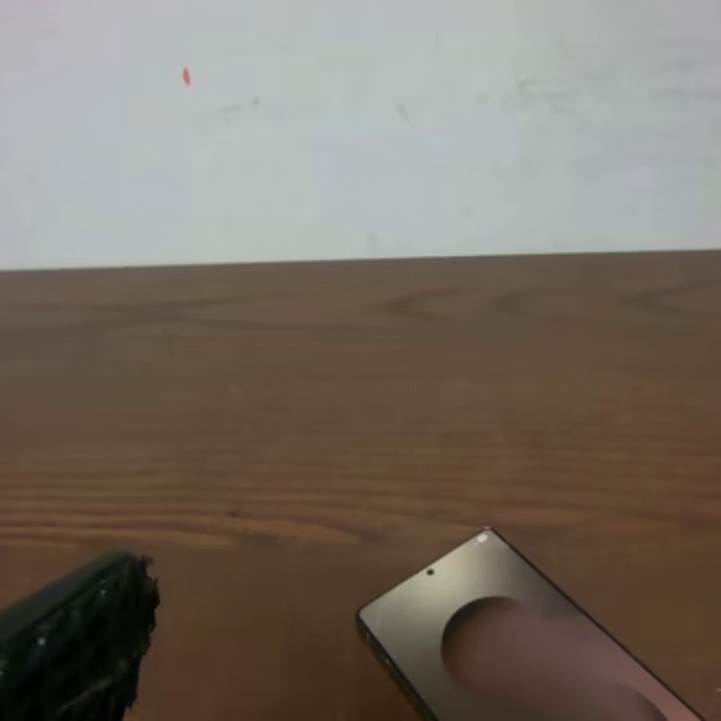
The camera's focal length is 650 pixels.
the phone at pixel (491,647) side relative to gripper (left/right) ... Right
the phone at pixel (491,647) forward separation from the gripper tips along the gripper's pointing direction ... 112 mm
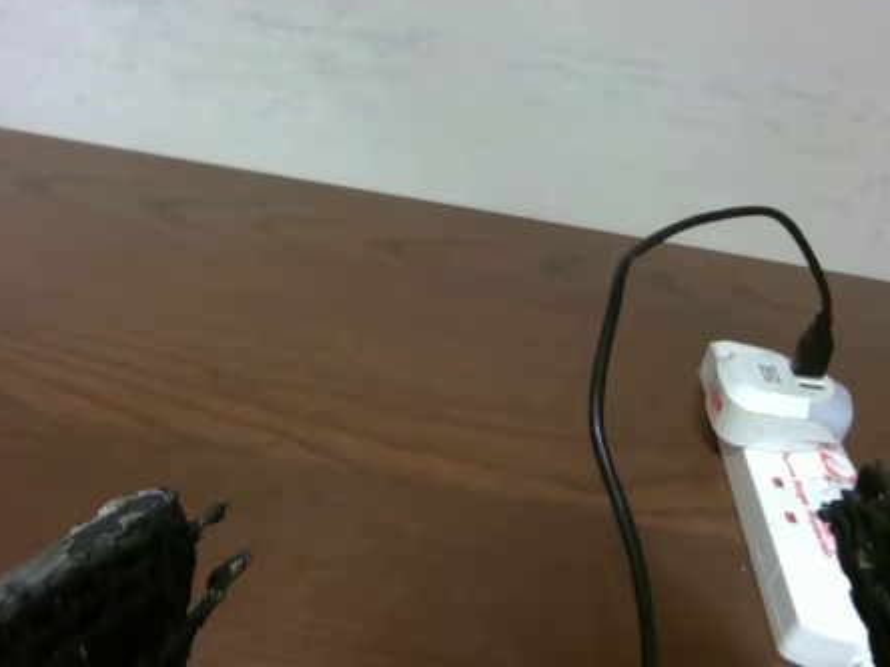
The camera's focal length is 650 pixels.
the white adapter at pixel (780,415) side relative to gripper (left/right) ... Right
the white adapter at pixel (780,415) forward separation from the gripper tips along the gripper's pointing direction ... 207 mm
